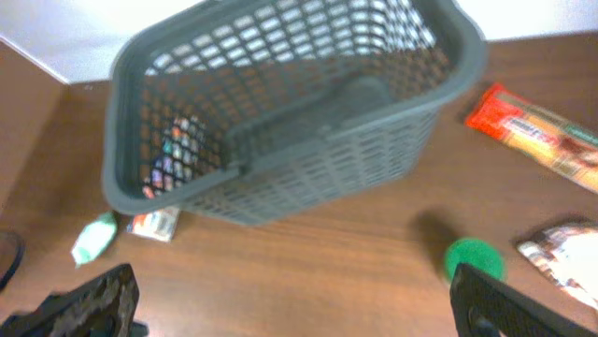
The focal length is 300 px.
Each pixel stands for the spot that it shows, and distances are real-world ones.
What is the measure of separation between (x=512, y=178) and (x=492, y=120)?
10.0 cm

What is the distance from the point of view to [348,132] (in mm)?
284

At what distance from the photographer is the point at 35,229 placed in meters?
0.75

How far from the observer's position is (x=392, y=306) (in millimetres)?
461

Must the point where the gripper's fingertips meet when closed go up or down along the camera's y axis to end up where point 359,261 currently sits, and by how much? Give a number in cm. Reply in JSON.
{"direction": "down", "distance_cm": 12.1}

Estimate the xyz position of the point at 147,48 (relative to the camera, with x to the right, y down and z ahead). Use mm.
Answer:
(-225, -180, 454)

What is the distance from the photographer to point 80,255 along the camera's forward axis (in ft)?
2.06

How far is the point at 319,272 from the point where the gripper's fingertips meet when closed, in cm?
44.3

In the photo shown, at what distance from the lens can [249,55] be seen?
51.9 centimetres

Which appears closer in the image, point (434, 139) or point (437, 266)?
point (437, 266)

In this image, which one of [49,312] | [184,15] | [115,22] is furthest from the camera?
[115,22]

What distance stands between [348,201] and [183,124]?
0.33 meters

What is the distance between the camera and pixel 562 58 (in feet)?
1.78

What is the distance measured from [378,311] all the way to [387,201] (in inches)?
6.94

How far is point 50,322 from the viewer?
6.2 centimetres

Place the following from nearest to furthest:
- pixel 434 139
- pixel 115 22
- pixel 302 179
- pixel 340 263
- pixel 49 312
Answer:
1. pixel 49 312
2. pixel 302 179
3. pixel 340 263
4. pixel 434 139
5. pixel 115 22

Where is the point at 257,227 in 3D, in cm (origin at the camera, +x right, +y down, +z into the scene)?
(-7.4, 11.3, 57.9)

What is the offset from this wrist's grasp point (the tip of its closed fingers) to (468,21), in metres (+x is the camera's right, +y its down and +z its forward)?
(0.170, -0.178, 0.201)

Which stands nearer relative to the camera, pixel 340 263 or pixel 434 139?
pixel 340 263

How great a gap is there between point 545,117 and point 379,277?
368 mm

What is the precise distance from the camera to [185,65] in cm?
50.5

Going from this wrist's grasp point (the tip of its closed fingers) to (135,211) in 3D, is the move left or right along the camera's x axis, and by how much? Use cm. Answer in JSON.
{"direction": "left", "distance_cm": 17.4}

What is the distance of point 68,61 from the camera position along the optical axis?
34.51 inches

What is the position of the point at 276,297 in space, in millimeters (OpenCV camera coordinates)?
(-34, 221, 516)

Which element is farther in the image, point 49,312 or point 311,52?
point 311,52

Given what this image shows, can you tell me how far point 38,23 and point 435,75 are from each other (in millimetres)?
929

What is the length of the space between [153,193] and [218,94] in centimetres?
24.8
